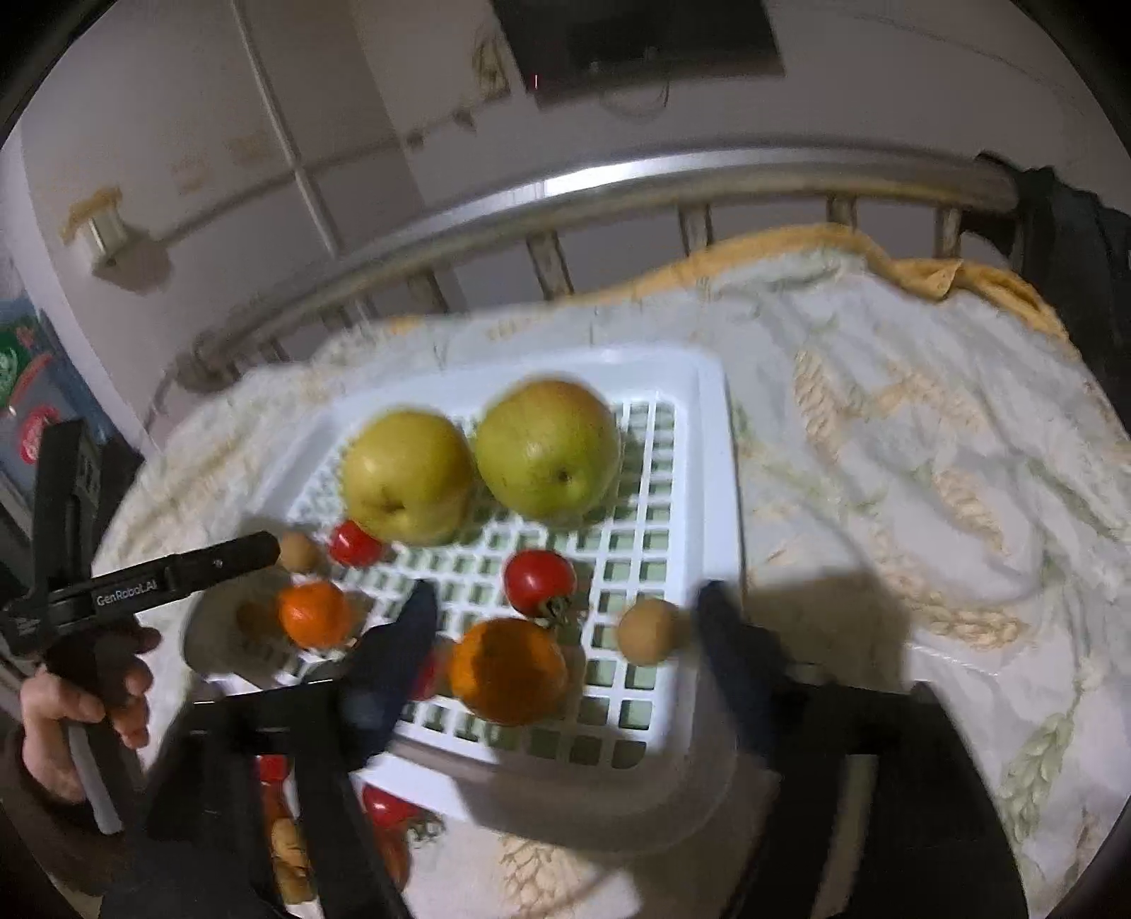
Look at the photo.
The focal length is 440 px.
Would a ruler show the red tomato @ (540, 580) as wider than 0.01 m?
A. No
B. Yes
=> B.
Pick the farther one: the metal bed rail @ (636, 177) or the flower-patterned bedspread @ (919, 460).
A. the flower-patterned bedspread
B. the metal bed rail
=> B.
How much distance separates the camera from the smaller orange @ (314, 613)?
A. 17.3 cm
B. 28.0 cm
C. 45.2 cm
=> A.
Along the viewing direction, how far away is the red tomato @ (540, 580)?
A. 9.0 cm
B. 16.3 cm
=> B.
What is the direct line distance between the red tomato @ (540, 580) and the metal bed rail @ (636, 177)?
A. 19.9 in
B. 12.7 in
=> B.
